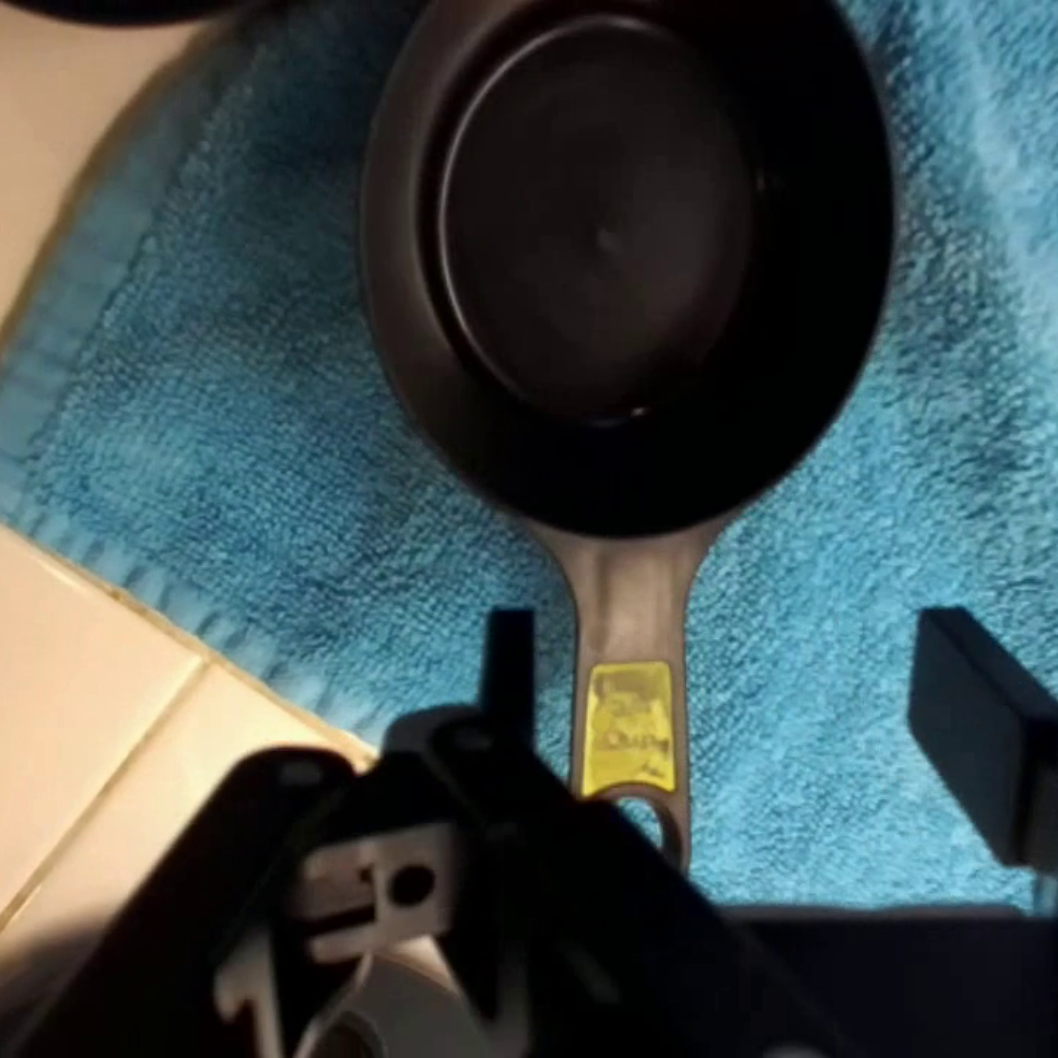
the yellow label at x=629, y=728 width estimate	0.015 m
